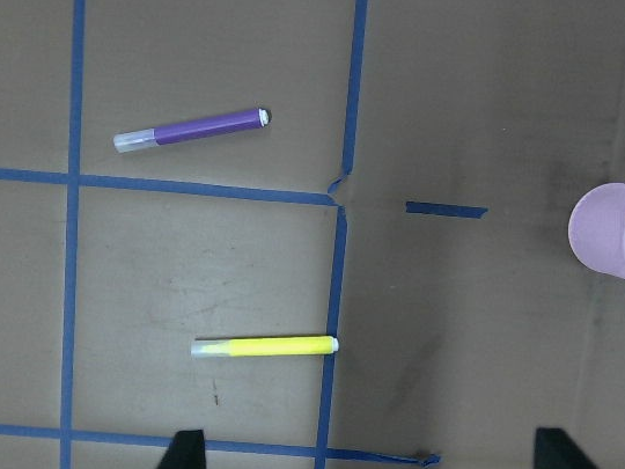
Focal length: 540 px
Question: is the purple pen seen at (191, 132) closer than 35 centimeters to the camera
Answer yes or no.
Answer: no

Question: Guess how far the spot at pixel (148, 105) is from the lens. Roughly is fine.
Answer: 47 centimeters

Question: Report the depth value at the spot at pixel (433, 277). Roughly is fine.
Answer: 49 centimeters

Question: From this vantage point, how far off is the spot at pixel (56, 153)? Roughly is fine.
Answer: 48 centimeters

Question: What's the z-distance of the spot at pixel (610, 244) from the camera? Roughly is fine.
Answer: 40 centimeters

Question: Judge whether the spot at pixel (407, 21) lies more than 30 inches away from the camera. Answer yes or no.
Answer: no

